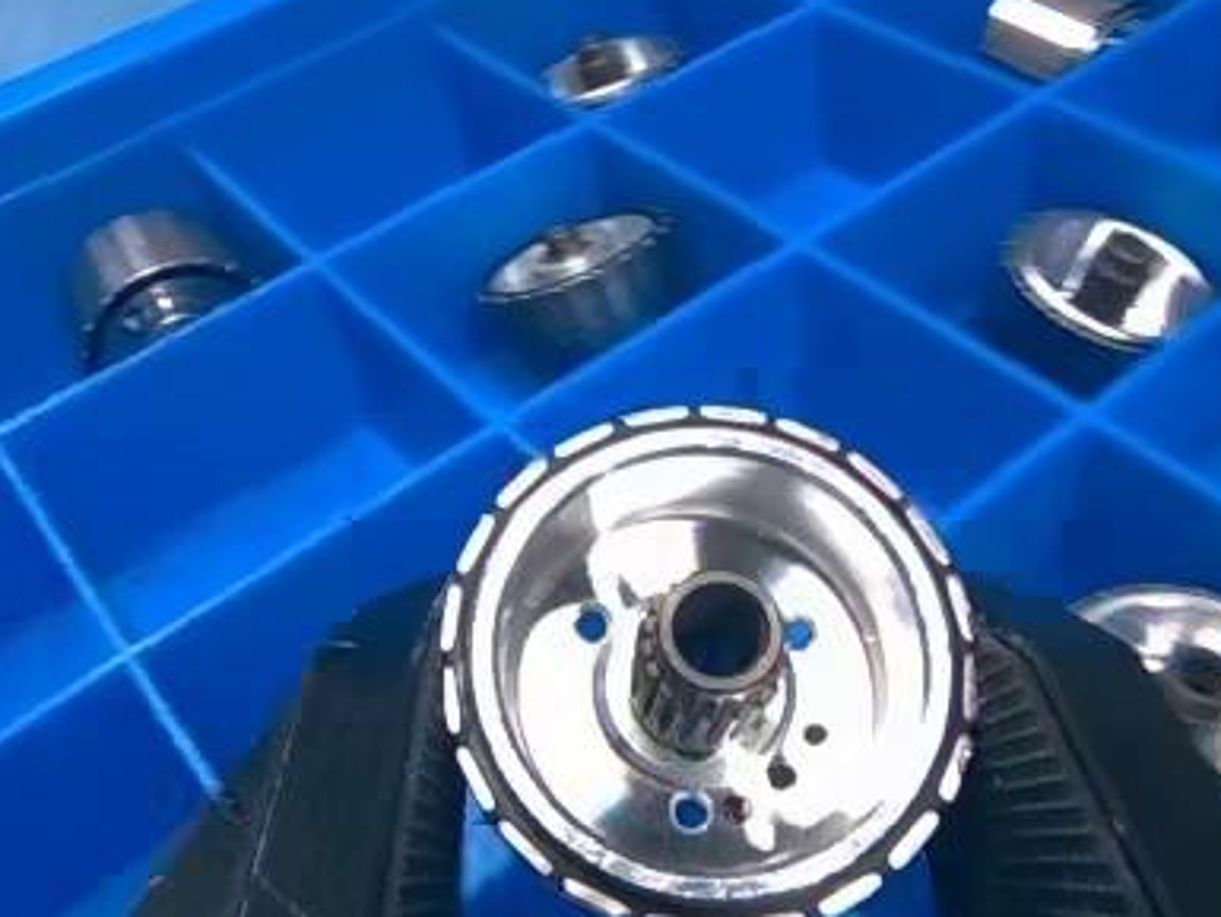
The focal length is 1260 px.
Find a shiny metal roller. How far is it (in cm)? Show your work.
Location: (705, 642)
Edge pixels: (445, 672), (972, 672)
Size in pixels = 972 − 445 = 527 px
Actual size ≈ 3.5 cm
Depth = focal length × actual size ÷ size in pixels = 1260 × 3.5 ÷ 527 = 8.4 cm
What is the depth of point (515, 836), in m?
0.081
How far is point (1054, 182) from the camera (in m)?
0.201
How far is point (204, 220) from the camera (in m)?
0.216
